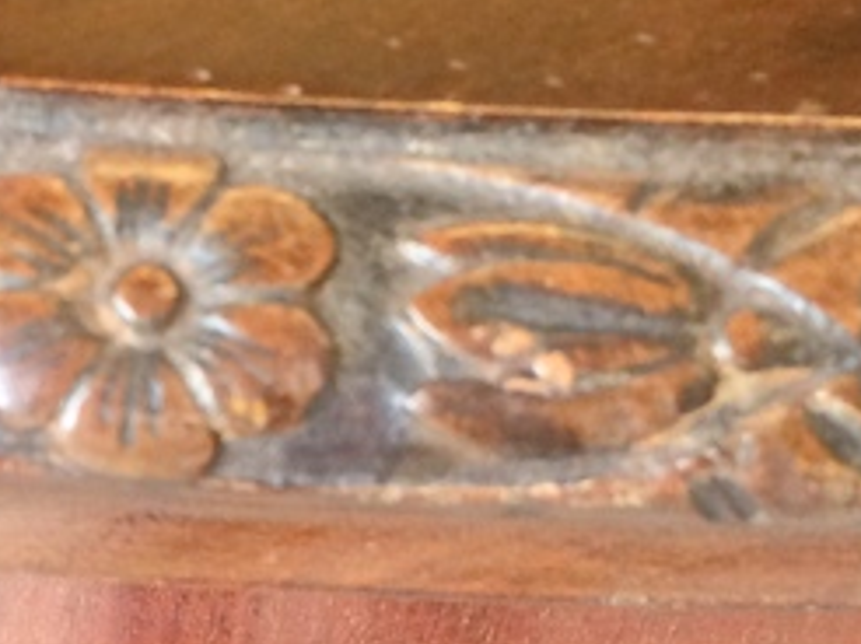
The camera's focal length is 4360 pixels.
0.04m wide hole, the carved leaf motif at (558, 337) pass or not -> Yes.
